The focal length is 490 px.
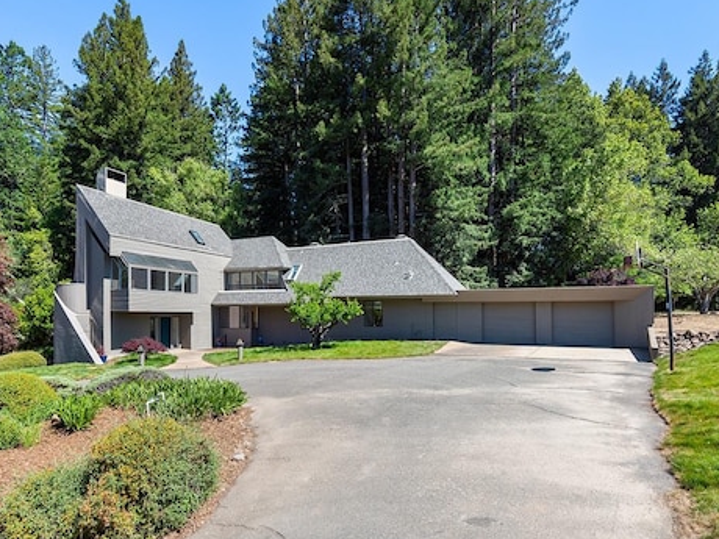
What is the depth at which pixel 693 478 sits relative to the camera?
6256mm

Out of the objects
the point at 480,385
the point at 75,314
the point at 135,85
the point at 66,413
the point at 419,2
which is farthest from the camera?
the point at 135,85

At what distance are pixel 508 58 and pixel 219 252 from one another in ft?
69.1

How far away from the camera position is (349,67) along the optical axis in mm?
30603

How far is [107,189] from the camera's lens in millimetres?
25382

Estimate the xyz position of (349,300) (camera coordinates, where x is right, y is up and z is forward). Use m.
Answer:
(-0.54, -1.48, 23.21)

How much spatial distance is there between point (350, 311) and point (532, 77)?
20.5 m

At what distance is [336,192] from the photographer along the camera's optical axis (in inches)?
1299

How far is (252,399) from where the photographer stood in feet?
37.8

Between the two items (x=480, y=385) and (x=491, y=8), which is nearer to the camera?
(x=480, y=385)

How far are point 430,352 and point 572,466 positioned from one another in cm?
1379

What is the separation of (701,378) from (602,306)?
1255 centimetres

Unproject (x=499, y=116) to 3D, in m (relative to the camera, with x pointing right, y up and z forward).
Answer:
(8.36, 9.28, 30.16)

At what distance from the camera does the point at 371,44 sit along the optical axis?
29.9 meters

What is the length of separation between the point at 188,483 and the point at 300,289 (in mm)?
15669

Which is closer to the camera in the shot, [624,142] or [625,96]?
[624,142]

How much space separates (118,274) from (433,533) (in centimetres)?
2113

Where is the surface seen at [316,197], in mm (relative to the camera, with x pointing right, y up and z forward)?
(-2866, 4680, 31550)

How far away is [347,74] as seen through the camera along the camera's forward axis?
100 ft

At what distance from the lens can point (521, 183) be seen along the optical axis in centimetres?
3164

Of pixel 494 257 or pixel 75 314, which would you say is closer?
pixel 75 314

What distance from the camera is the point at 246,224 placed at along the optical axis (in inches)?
1356

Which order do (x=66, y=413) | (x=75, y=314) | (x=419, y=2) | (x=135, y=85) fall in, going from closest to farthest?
(x=66, y=413)
(x=75, y=314)
(x=419, y=2)
(x=135, y=85)
